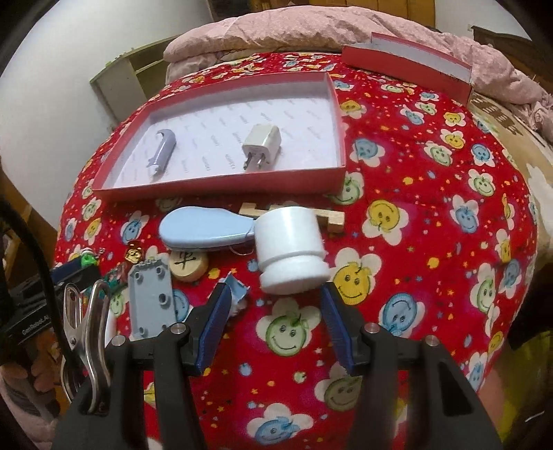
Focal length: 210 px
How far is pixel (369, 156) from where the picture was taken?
Depth: 175 mm.
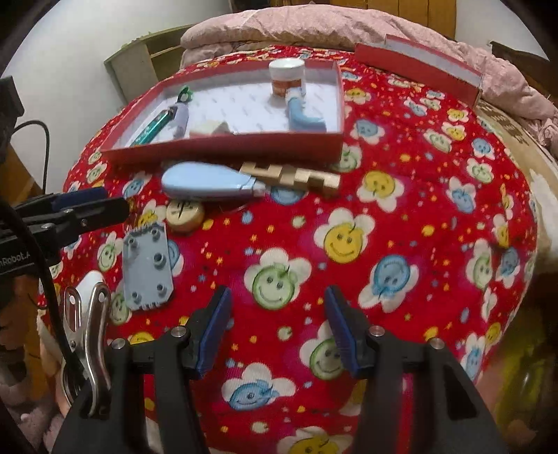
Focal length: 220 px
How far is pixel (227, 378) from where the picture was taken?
Depth: 104 mm.
